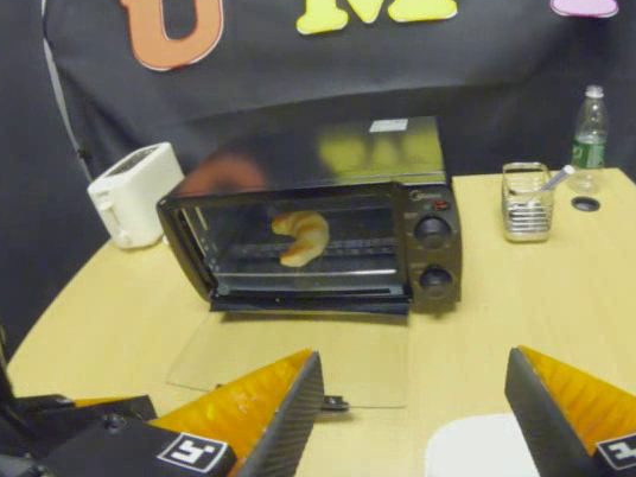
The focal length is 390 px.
What's the range from the camera to pixel 201,43?
about 76 centimetres

which one is more distant pixel 590,99 or the white plate at 478,472
pixel 590,99

Pixel 502,67 — depth?
about 67 centimetres

What is the distance between pixel 255,405 and pixel 590,99, measured point to point?
about 72 centimetres

Q: distance between the white plate at 478,472 and pixel 589,296?
about 30 centimetres

